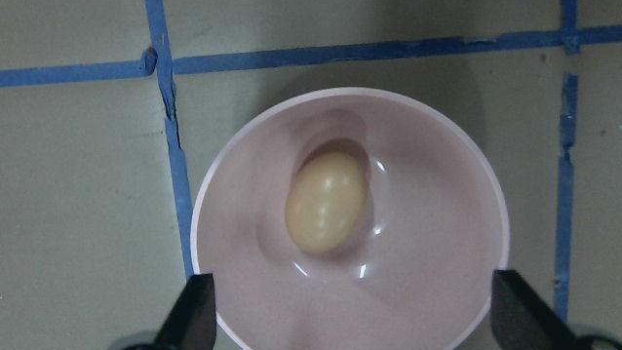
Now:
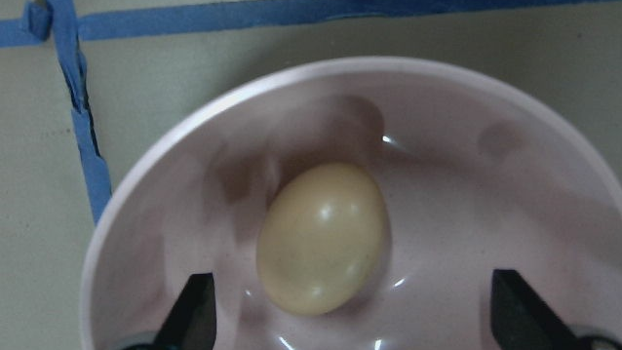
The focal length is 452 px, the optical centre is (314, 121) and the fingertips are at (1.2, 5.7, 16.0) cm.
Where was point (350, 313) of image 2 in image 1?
[344, 251]
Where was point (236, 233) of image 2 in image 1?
[271, 198]
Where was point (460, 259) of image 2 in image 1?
[411, 216]
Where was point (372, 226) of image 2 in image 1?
[357, 194]
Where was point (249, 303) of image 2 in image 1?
[279, 244]
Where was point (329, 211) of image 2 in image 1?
[330, 182]
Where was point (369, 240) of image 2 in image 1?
[354, 201]
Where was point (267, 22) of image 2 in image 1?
[291, 63]
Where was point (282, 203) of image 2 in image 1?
[301, 178]
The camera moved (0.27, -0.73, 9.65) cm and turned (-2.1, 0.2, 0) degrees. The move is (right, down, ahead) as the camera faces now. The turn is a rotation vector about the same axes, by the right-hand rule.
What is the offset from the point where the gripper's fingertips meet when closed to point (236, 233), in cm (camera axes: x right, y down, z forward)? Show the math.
Same point in image 1: (271, 198)
Lens distortion: small
Corrected for the turn = (271, 198) rotated by (2.1, -0.2, 0) degrees = (270, 181)
Disparity in y = 181 - 233 = -52 px
Pixels from centre = 181 - 121 = 60 px
Depth = (focal length * move down - pixels from centre * move ahead) / disparity = (452 * (-0.73) - 60 * 9.65) / (-52) = (-329.96 - 579) / (-52) = -908.96 / (-52) = 17.5 cm
Right of the camera = (x - centre x) * depth / focal length = (236 - 314) * 17.5 / 452 = -3.0 cm
Down from the camera = (y - centre y) * depth / focal length = (233 - 121) * 17.5 / 452 = 4.3 cm
Offset = (right, down, depth) - fingertips = (-3.0, 4.3, 17.5) - (1.2, 5.7, 16.0) = (-4.2, -1.4, 1.5) cm
Between the fingers? no
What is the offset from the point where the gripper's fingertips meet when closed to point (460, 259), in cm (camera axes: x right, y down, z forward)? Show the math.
Same point in image 1: (411, 216)
Lens distortion: small
Corrected for the turn = (411, 216) rotated by (2.1, -0.2, 0) degrees = (409, 199)
Disparity in y = 199 - 259 = -60 px
Pixels from centre = 199 - 121 = 78 px
Depth = (focal length * move down - pixels from centre * move ahead) / disparity = (452 * (-0.73) - 78 * 9.65) / (-60) = (-329.96 - 752.7) / (-60) = -1082.66 / (-60) = 18.0 cm
Right of the camera = (x - centre x) * depth / focal length = (460 - 314) * 18.0 / 452 = 5.8 cm
Down from the camera = (y - centre y) * depth / focal length = (259 - 121) * 18.0 / 452 = 5.5 cm
Offset = (right, down, depth) - fingertips = (5.8, 5.5, 18.0) - (1.2, 5.7, 16.0) = (4.6, -0.2, 2.0) cm
Between the fingers? no
